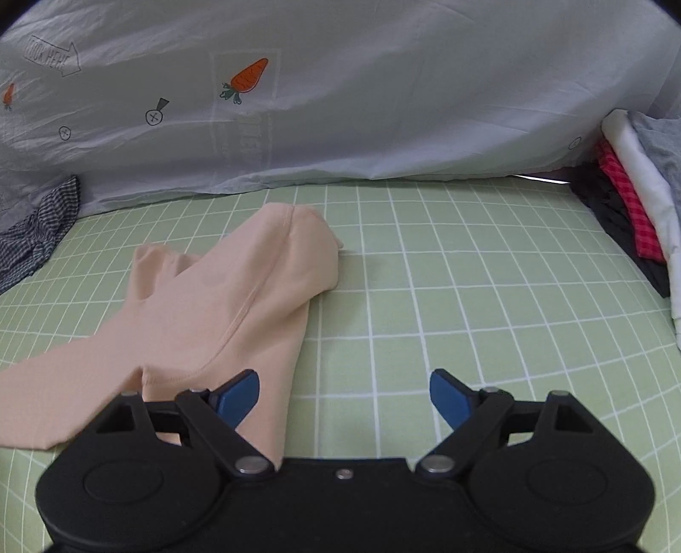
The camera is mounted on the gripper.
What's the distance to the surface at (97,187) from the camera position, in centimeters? 39.4
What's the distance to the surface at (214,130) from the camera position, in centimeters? 33.9
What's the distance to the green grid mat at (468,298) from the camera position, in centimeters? 25.9
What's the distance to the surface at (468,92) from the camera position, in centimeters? 29.2
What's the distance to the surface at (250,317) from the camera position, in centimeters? 19.6
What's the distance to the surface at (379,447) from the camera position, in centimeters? 18.0
